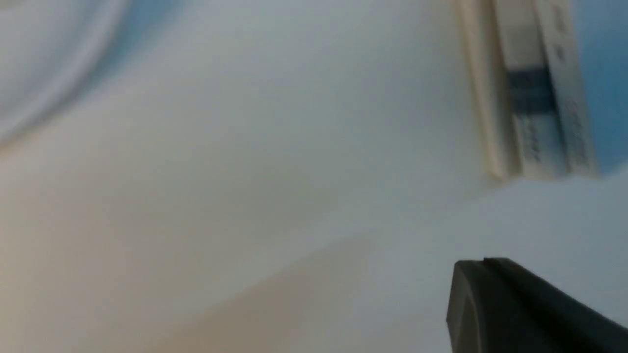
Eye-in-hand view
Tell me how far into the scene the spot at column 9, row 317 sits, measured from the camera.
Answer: 13.9 centimeters
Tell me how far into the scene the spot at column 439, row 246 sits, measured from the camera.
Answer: 18.7 centimeters
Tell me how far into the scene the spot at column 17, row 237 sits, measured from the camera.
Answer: 13.4 centimeters
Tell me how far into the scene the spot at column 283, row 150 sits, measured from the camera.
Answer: 15.3 centimeters
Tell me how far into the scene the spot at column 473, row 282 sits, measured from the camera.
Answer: 10.3 centimeters
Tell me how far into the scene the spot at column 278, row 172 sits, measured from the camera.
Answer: 15.5 centimeters
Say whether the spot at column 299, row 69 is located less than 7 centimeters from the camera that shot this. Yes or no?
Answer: no
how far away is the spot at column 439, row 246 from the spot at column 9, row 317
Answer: 15.6 centimeters
